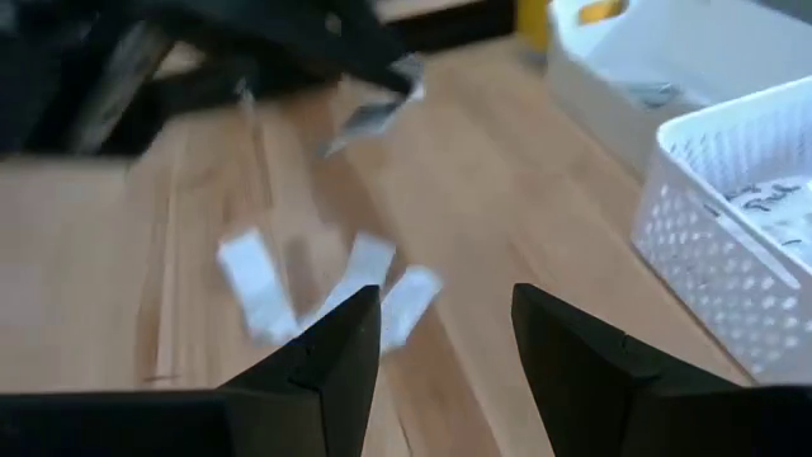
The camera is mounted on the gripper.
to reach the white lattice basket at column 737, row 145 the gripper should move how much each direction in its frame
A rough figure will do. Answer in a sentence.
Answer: For the jaws to reach the white lattice basket at column 737, row 145, they need to travel 196 mm to the right, 14 mm up and 168 mm forward.
